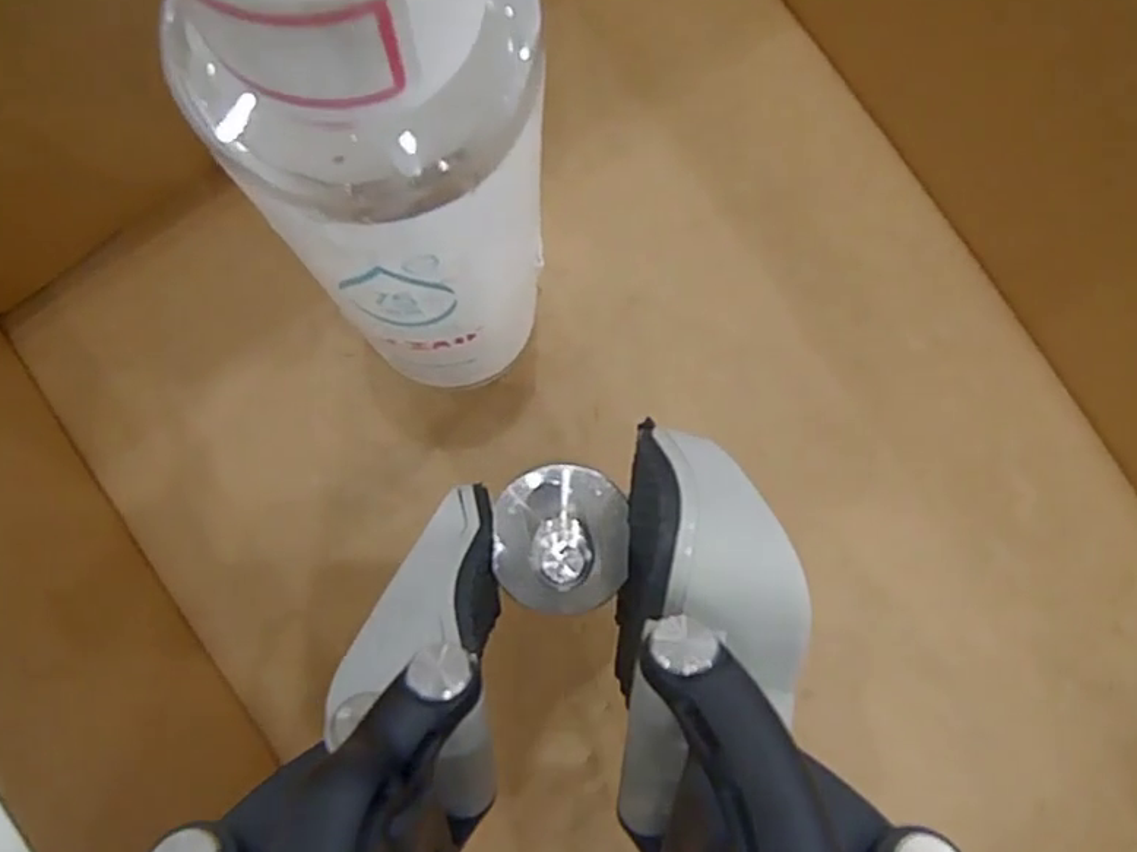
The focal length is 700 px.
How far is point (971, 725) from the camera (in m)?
0.160
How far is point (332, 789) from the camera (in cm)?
7.3
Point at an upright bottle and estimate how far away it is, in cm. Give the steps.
Location: (377, 141)
Opposite edges: (170, 90), (543, 12)
Apparent span = sqrt((543 - 170)^2 + (90 - 12)^2) = 381 px
Actual span ≈ 3.9 cm
Depth = focal length * actual span / apparent span = 700 * 3.9 / 381 = 7.2 cm
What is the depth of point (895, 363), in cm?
16.4
